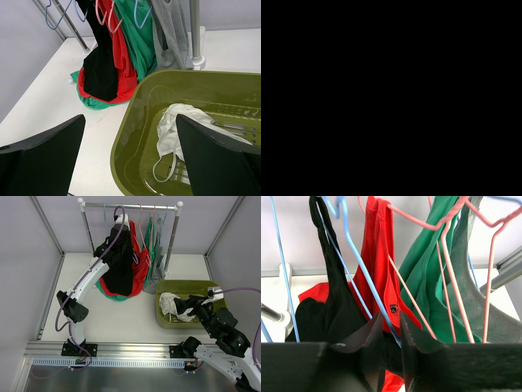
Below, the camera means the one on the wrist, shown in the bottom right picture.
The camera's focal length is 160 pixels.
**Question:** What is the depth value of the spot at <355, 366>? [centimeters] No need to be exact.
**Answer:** Looks like 5 centimeters.

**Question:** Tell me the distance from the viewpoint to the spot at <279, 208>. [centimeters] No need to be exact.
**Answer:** About 35 centimeters.

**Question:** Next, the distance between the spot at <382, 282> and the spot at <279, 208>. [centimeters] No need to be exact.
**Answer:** I'd say 29 centimeters.

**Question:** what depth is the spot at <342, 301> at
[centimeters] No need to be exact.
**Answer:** 28 centimeters.

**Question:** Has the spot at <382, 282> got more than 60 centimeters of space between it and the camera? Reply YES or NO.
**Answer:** NO

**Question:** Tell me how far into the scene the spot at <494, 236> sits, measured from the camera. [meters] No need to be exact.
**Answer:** About 0.17 meters from the camera.

